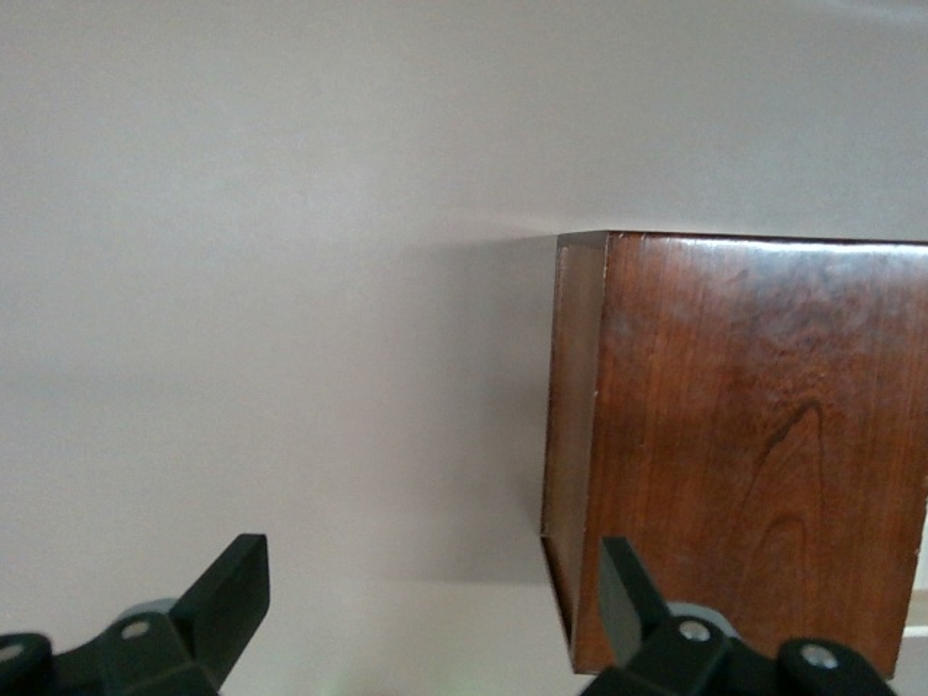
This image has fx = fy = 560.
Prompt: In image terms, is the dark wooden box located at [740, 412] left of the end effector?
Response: no

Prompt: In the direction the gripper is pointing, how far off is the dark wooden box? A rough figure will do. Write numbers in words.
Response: twenty-five centimetres

